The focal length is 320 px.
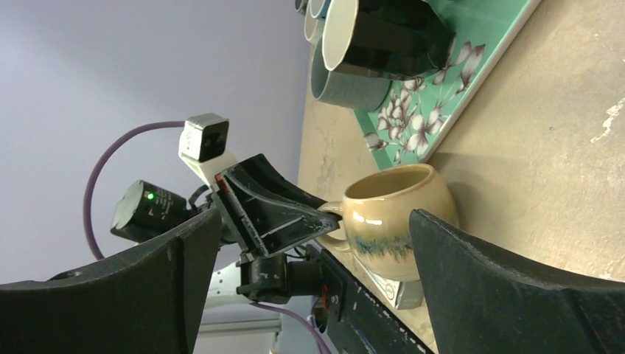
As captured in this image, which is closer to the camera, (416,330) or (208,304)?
(416,330)

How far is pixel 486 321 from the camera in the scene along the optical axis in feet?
0.271

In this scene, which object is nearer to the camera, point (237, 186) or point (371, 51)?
point (371, 51)

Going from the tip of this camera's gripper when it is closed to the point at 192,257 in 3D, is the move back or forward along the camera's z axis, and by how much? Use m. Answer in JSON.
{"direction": "back", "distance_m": 0.034}

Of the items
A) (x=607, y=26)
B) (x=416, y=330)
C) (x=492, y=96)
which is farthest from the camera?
(x=416, y=330)

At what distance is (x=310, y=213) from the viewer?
30.9 cm

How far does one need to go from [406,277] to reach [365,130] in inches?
9.49

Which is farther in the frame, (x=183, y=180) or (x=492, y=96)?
(x=183, y=180)

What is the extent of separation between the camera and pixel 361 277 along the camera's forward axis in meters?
0.478

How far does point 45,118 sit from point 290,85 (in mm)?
537

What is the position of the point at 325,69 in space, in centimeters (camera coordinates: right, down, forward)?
(1.0, -16.4, 46.5)

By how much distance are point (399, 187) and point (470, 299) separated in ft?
0.760

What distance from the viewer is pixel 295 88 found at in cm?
81.2

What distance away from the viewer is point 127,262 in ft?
0.276

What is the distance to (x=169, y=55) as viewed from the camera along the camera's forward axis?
722 millimetres

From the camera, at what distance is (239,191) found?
1.052 ft

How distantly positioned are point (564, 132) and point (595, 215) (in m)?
0.058

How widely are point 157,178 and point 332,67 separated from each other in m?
0.598

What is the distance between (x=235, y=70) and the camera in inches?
30.18

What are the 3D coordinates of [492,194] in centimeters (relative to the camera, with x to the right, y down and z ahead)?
(14.5, 1.0, 26.6)

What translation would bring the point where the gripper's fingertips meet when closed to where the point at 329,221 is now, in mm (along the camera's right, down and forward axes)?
(12, 22, 155)

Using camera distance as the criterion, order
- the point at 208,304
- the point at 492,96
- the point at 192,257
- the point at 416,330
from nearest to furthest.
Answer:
the point at 192,257 < the point at 492,96 < the point at 416,330 < the point at 208,304

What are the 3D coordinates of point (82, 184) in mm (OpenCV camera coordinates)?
(-528, 4, 708)

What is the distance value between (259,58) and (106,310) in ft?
2.588

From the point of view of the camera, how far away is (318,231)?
0.312 meters

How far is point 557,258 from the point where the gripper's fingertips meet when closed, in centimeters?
17.9

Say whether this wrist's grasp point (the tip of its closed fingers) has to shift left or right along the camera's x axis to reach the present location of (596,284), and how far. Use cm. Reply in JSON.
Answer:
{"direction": "right", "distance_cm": 5.7}
